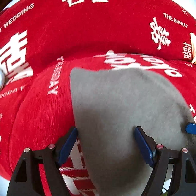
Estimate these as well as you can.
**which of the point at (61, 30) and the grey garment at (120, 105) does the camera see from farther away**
The point at (61, 30).

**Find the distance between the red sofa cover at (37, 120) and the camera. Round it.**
7 in.

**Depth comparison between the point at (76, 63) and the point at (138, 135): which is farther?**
The point at (76, 63).

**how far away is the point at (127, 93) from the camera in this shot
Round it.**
6 in.

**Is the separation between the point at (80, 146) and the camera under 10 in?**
Yes.

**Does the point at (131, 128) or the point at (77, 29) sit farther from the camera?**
The point at (77, 29).

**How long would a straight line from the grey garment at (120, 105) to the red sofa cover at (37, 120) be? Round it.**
7 in.

